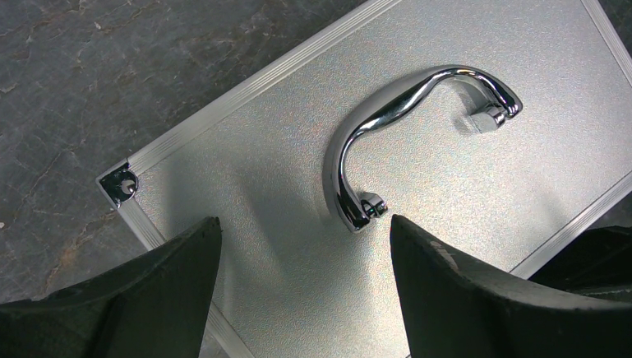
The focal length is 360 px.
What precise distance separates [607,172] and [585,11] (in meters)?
0.08

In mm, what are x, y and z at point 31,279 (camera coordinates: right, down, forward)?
(-231, 81, 280)

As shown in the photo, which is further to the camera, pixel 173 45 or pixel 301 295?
pixel 173 45

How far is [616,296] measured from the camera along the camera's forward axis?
169 millimetres

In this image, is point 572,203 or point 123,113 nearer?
point 572,203

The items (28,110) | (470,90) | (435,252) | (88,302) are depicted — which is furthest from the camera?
(28,110)

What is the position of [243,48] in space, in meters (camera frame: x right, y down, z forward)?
(-0.063, -0.114, 0.308)

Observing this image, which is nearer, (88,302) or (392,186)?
(88,302)

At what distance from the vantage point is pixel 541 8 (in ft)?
0.58

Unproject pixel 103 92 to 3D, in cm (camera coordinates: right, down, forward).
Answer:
(-17.6, -7.2, 28.9)

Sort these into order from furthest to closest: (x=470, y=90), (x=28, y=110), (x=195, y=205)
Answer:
(x=28, y=110)
(x=470, y=90)
(x=195, y=205)

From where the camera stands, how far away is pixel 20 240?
279 millimetres

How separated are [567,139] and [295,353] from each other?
0.554ft

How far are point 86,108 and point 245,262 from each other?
0.23 meters

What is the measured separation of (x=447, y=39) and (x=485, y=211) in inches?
3.30

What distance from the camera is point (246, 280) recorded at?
153 millimetres

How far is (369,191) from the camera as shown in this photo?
0.16 metres

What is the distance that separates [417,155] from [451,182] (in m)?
0.02

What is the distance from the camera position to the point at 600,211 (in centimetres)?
18.4

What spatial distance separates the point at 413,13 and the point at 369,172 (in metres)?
0.08

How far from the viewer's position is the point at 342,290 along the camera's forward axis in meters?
0.16

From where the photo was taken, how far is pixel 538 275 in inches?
7.46

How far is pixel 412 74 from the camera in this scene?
0.539 feet
